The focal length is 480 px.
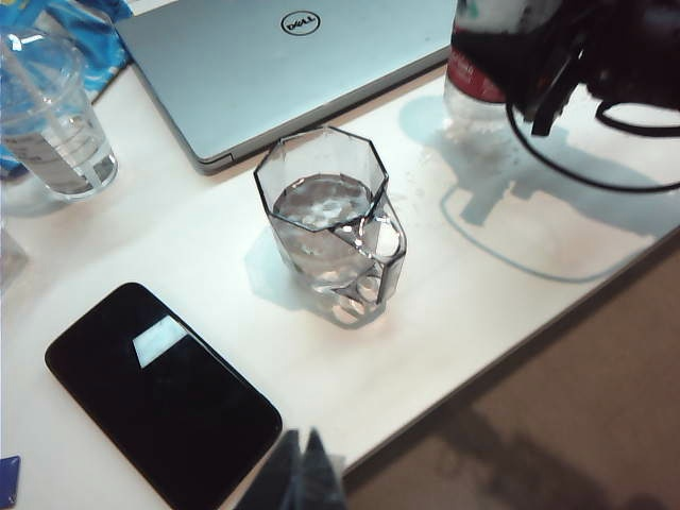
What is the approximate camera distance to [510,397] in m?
1.07

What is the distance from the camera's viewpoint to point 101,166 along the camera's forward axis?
40.5 centimetres

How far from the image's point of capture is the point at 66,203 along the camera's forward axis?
1.359ft

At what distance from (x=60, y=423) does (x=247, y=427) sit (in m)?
0.13

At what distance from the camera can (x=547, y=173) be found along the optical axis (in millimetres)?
419

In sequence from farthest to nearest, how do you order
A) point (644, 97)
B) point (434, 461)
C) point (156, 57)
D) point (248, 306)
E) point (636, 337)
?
point (636, 337) > point (434, 461) > point (156, 57) > point (248, 306) > point (644, 97)

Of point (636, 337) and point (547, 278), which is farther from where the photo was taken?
point (636, 337)

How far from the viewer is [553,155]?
16.90 inches

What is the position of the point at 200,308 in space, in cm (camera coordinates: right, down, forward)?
(-11.2, 3.9, 36.2)

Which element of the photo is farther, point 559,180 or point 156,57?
point 156,57

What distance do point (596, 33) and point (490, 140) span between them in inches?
5.77

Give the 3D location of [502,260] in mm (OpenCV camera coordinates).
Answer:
(119, 4, 377)

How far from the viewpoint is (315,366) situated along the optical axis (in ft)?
1.11

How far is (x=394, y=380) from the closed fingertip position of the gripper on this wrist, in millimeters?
245

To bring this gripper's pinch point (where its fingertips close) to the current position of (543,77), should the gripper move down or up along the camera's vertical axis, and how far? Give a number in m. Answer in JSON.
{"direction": "up", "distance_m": 0.151}

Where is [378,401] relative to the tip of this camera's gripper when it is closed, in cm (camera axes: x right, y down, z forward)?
(2.9, 6.0, 23.1)

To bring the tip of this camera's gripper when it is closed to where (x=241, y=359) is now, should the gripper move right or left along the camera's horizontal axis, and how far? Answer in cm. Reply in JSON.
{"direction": "left", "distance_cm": 6.7}

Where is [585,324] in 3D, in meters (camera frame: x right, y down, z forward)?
(0.561, 0.162, 1.149)

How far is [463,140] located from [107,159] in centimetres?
31.1

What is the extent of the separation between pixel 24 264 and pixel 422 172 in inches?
13.13

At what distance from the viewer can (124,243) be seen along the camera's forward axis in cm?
39.2

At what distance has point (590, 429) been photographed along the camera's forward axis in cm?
102.7

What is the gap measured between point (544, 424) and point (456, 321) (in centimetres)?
82.4

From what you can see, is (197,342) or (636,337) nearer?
(197,342)

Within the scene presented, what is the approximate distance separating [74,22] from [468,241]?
0.44m

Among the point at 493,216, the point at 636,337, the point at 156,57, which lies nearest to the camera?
the point at 493,216

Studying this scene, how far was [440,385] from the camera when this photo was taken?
0.33 meters
